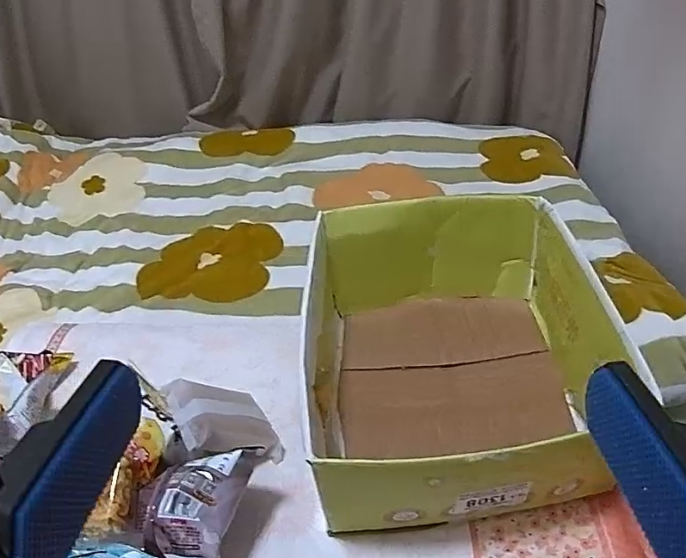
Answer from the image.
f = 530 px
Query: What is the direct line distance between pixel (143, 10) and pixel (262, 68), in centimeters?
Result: Looks like 43.0 centimeters.
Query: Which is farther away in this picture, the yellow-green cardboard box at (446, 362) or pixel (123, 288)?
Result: Pixel (123, 288) is the farther one.
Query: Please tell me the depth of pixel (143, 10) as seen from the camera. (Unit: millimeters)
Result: Roughly 1382 millimeters from the viewpoint.
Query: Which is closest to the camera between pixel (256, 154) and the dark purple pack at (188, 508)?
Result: That's the dark purple pack at (188, 508).
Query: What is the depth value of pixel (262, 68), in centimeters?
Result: 147.3 centimeters from the camera.
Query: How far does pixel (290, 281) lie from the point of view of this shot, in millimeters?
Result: Roughly 986 millimeters from the viewpoint.
